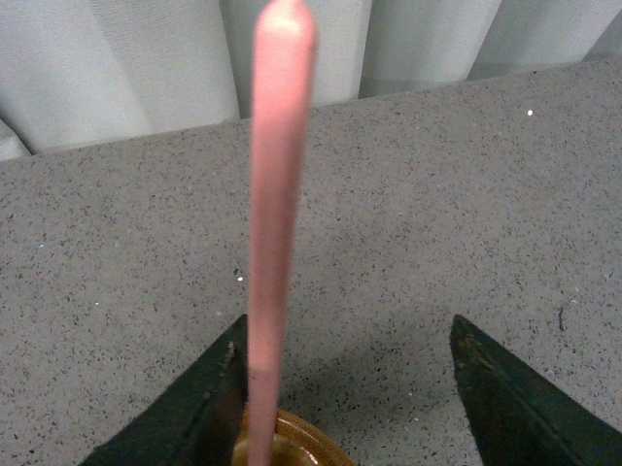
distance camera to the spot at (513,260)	27cm
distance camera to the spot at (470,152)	31cm
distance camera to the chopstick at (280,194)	5cm
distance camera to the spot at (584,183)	30cm
